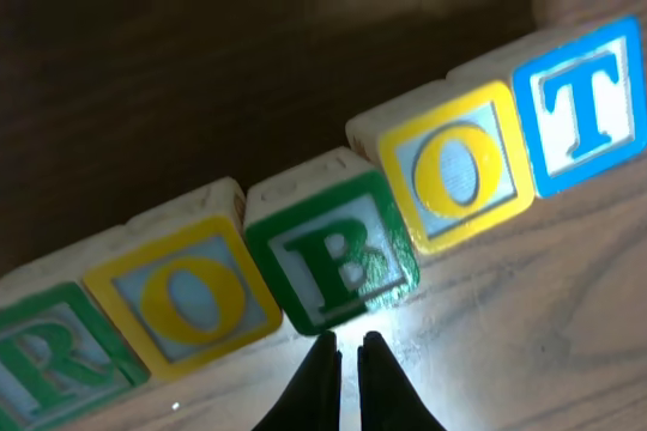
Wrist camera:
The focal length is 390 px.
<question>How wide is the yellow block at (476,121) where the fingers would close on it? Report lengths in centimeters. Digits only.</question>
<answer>2.9</answer>
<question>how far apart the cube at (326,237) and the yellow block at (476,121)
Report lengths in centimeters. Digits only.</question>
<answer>3.8</answer>
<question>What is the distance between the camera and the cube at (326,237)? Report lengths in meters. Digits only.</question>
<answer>0.078</answer>
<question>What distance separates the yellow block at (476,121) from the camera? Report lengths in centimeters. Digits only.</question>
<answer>7.9</answer>
